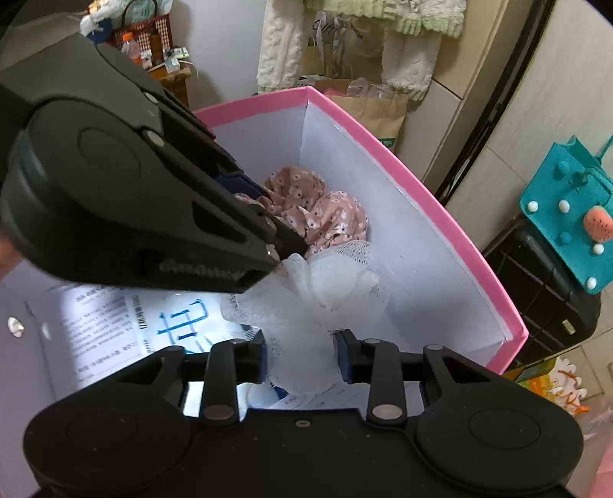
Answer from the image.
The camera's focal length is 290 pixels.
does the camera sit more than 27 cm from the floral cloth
Nope.

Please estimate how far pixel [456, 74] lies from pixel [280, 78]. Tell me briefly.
Pixel [280, 78] lies at a distance from pixel [456, 74] of about 56.0 cm.

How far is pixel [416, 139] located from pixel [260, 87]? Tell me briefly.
As the crow flies, pixel [416, 139] to pixel [260, 87] is 61.7 cm.

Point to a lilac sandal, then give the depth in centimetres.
I don't see any lilac sandal in this image.

